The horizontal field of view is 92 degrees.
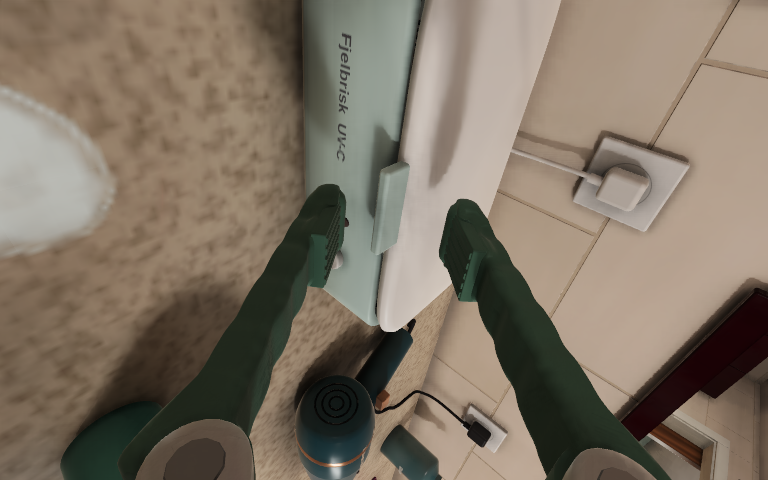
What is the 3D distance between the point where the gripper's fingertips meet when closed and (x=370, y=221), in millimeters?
38

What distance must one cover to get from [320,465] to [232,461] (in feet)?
1.152

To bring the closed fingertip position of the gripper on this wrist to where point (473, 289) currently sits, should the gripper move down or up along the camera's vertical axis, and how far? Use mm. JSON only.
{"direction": "down", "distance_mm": 27}

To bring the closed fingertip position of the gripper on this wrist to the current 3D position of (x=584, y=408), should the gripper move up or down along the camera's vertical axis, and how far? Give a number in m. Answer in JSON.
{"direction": "down", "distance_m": 0.046}

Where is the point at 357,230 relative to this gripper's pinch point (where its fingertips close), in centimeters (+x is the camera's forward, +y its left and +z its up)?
(4.7, 2.1, -0.1)

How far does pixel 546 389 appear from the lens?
0.094 m

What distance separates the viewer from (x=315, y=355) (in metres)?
0.376

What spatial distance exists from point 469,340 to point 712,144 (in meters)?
0.461

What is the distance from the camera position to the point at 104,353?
0.637 ft

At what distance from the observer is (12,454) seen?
182mm

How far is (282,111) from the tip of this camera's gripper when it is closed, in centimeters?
9.3

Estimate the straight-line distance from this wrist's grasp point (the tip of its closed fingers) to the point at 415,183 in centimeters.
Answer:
2.5

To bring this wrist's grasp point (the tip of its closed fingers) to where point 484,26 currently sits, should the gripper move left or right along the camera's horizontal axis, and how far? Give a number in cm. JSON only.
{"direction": "right", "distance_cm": 3.9}

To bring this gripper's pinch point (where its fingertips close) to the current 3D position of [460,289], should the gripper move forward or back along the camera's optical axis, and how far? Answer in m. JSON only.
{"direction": "back", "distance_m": 0.026}

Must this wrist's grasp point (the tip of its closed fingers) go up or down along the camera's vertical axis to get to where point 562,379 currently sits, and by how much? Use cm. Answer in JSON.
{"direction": "down", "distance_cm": 4.2}

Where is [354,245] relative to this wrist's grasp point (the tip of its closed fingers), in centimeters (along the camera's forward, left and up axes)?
(5.6, 2.3, -1.1)

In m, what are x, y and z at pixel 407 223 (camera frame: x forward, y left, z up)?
(0.200, -0.013, 0.009)

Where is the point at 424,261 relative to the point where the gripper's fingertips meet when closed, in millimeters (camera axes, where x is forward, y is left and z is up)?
(68, -22, -21)

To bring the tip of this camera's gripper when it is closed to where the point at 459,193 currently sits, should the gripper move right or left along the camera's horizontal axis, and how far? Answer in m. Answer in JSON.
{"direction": "right", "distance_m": 0.043}

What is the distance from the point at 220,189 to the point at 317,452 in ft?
0.901
